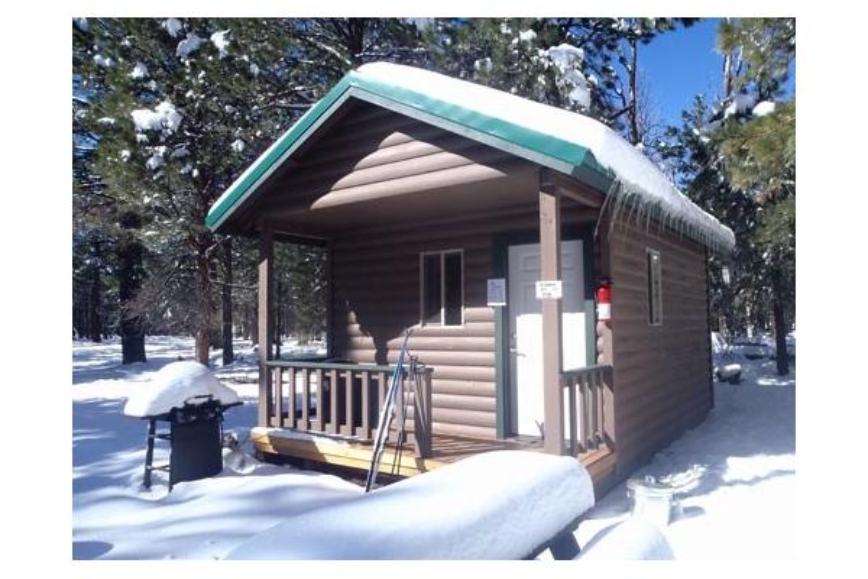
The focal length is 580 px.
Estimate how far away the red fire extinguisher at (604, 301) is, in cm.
528.9
